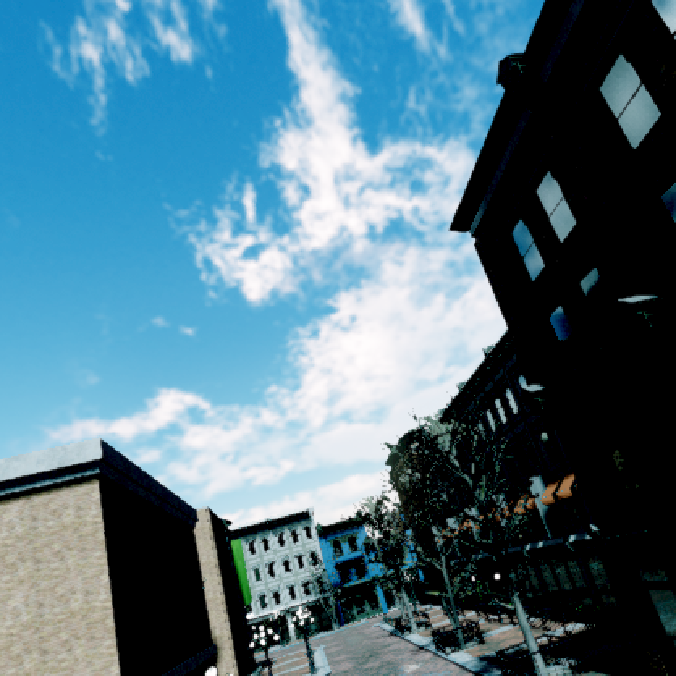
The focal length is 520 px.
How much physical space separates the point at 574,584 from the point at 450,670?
7349 millimetres

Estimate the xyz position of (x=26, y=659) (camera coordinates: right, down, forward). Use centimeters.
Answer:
(-790, 827, 1285)

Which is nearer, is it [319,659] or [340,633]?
[319,659]

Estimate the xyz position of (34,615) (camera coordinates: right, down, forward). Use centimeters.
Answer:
(-790, 735, 1332)

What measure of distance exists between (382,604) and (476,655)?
122 ft

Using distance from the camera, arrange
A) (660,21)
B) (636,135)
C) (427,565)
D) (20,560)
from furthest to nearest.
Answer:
1. (427,565)
2. (20,560)
3. (636,135)
4. (660,21)

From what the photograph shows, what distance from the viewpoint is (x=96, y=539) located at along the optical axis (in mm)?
14258

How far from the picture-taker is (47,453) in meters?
15.0

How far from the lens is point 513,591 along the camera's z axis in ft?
54.3

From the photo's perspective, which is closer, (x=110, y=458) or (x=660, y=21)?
(x=660, y=21)

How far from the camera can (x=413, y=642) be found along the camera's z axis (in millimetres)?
29926

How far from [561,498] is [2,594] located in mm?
19977

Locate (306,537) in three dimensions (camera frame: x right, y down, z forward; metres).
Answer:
(-3.50, 23.75, 58.75)

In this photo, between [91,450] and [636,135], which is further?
[91,450]

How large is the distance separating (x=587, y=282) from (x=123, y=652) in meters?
15.6

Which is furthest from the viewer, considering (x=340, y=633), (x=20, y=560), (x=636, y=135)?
(x=340, y=633)

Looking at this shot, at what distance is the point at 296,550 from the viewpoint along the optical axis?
5789 cm

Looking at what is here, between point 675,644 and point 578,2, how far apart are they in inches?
587

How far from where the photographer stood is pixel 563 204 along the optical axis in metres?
13.4

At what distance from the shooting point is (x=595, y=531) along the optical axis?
1302 cm

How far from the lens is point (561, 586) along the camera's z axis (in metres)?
24.3

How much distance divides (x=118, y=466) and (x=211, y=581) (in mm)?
20349

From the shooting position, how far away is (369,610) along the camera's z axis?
54.9 m
